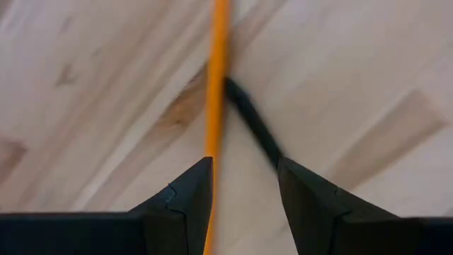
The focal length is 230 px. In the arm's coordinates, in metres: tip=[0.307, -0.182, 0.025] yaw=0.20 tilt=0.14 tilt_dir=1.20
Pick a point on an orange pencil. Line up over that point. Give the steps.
Orange pencil: at (215, 106)
Where the gripper would land: (242, 152)
Offset right in the image ≈ -0.015 m
Offset up in the image ≈ 0.027 m
Image right, in the arm's axes = (cos(yaw), sin(yaw)) = (cos(0.20), sin(0.20)) = (0.980, 0.199)
Image up, in the arm's axes = (-sin(yaw), cos(yaw)) = (-0.199, 0.980)
Move = offset right × image right + offset up × image up = -0.015 × (0.980, 0.199) + 0.027 × (-0.199, 0.980) = (-0.020, 0.023) m
New position = tip + move = (0.307, -0.182) + (-0.020, 0.023) = (0.287, -0.159) m
Distance to move = √((-0.020)² + 0.023²) = 0.030 m
Lined up before moving (within 0.02 m)? 0.030 ≥ 0.02, so no
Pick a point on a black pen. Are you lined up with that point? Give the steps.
Black pen: at (255, 127)
Where the gripper would land: (242, 152)
Offset right in the image ≈ 0.007 m
Offset up in the image ≈ 0.015 m
Image right, in the arm's axes = (cos(yaw), sin(yaw)) = (cos(0.20), sin(0.20)) = (0.980, 0.199)
Image up, in the arm's axes = (-sin(yaw), cos(yaw)) = (-0.199, 0.980)
Move = offset right × image right + offset up × image up = 0.007 × (0.980, 0.199) + 0.015 × (-0.199, 0.980) = (0.004, 0.016) m
New position = tip + move = (0.307, -0.182) + (0.004, 0.016) = (0.311, -0.166) m
Distance to move = √(0.004² + 0.016²) = 0.016 m
Lined up (within 0.02 m)? 0.016 < 0.02, so yes
